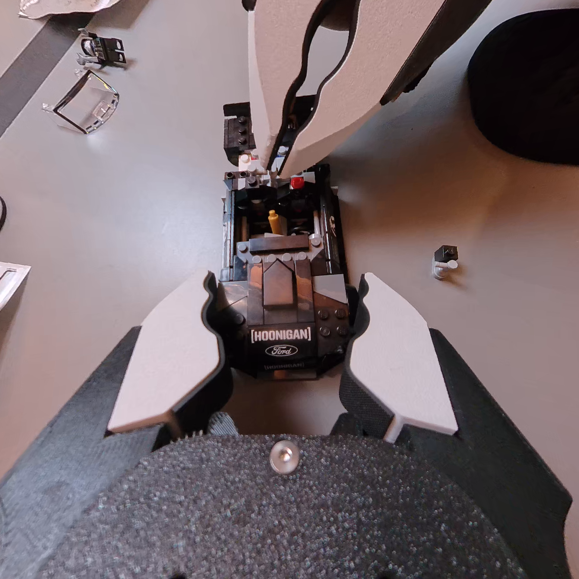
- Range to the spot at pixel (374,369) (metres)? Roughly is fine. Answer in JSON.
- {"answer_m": 0.07}
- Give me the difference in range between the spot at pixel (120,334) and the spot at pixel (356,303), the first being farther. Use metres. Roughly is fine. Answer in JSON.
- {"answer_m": 0.02}
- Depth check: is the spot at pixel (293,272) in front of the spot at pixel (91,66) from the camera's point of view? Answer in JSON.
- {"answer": true}
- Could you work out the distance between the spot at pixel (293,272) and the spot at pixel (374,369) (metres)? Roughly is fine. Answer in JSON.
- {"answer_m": 0.06}
